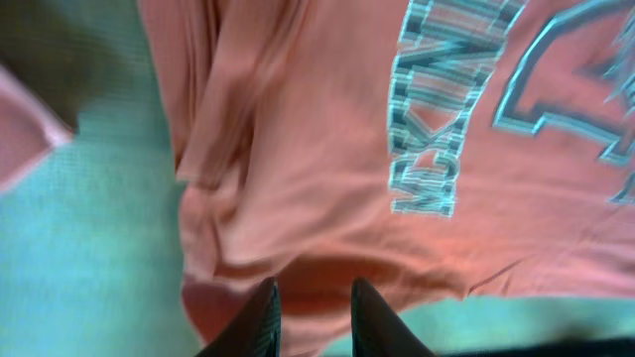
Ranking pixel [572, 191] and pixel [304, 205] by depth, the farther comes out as pixel [572, 191].
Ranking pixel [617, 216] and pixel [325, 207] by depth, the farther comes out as pixel [617, 216].
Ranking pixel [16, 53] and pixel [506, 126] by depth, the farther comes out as pixel [506, 126].
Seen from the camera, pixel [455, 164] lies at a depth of 18.0 cm.
